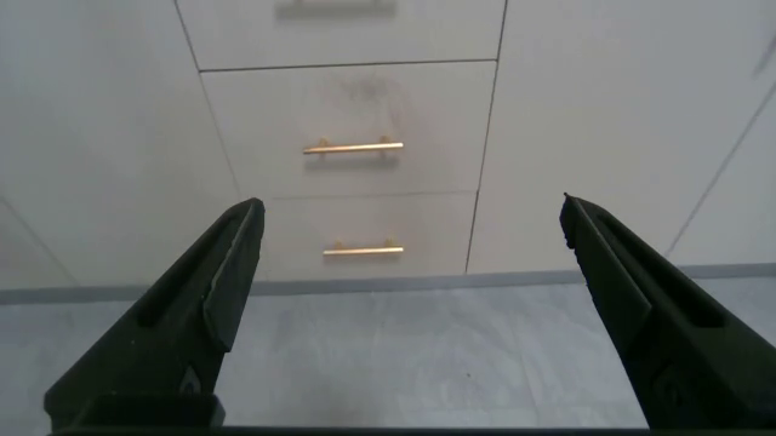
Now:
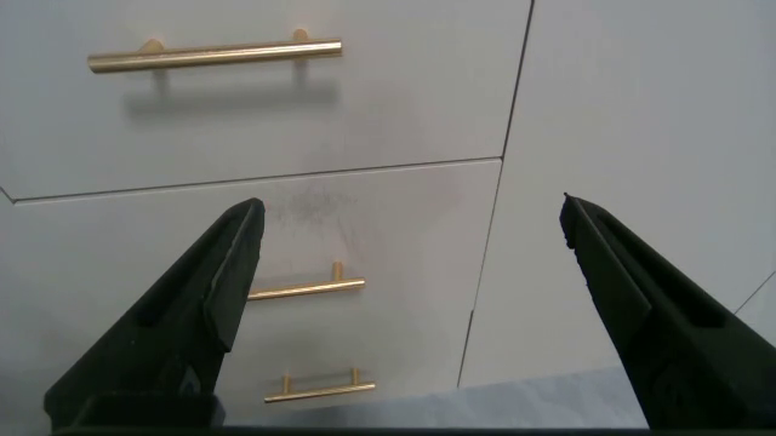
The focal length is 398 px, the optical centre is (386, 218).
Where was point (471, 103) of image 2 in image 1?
[474, 20]
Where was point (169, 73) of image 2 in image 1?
out of view
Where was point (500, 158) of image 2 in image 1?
[495, 60]
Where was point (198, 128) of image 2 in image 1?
[315, 26]
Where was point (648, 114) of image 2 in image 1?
[591, 36]
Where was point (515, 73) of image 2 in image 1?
out of view
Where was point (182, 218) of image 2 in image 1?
[295, 89]
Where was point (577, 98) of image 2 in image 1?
[542, 21]
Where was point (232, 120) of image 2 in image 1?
[335, 22]
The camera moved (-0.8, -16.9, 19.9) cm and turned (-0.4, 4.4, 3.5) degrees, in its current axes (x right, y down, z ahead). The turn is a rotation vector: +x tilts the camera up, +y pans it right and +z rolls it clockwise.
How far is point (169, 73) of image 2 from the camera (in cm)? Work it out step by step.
Same point in image 1: out of view, so can't triangulate
Depth by eye ≈ 24.5 cm
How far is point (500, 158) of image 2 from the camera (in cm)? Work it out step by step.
Same point in image 1: (495, 60)
Lens distortion: small
Without the rotation = (495, 60) rotated by (0.4, -4.4, -3.5) degrees = (453, 54)
Parallax in y = 54 − 158 = -104 px
Pixels from centre = 54 − 218 = -164 px
Depth = (focal length × move down − pixels from centre × move ahead) ÷ parallax = (398 × (-16.9) − (-164) × 19.9) ÷ (-104) = (-6726.2 − (-3263.6)) ÷ (-104) = -3462.6 ÷ (-104) = 33.3 cm
